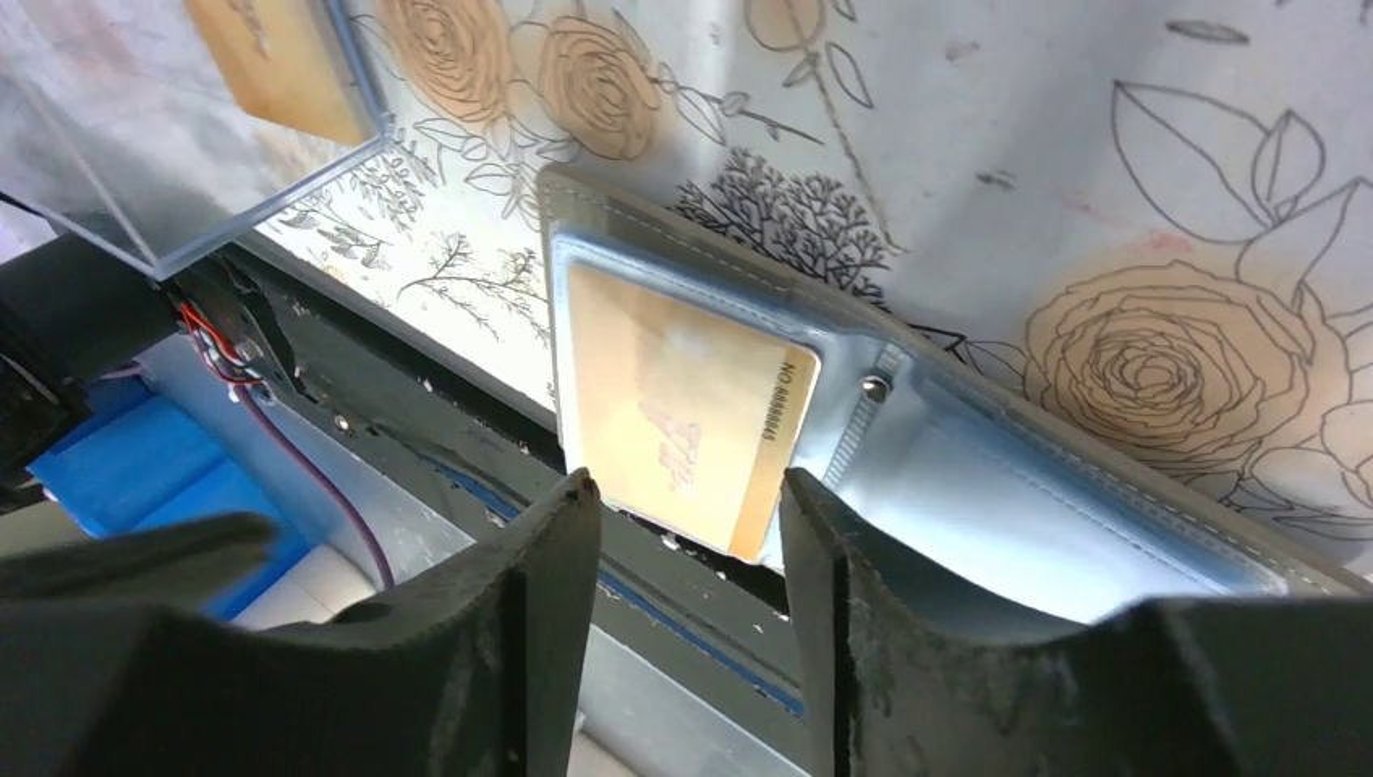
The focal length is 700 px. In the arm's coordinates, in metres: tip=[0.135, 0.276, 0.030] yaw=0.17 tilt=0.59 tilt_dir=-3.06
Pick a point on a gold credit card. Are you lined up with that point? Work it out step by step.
Gold credit card: at (693, 384)
Going straight down, the gripper lands at: (724, 439)
Error right in the image ≈ -0.008 m
Error up in the image ≈ 0.015 m
Image right, in the arm's axes = (cos(yaw), sin(yaw)) = (cos(0.17), sin(0.17)) = (0.986, 0.169)
Image up, in the arm's axes = (-sin(yaw), cos(yaw)) = (-0.169, 0.986)
Move = error right · image right + error up · image up = -0.008 · (0.986, 0.169) + 0.015 · (-0.169, 0.986) = (-0.010, 0.013) m
Goal = tip + move = (0.135, 0.276) + (-0.010, 0.013) = (0.125, 0.289) m
Length of the move = √((-0.010)² + 0.013²) = 0.016 m
Lined up (within 0.02 m)? 0.016 < 0.02, so yes
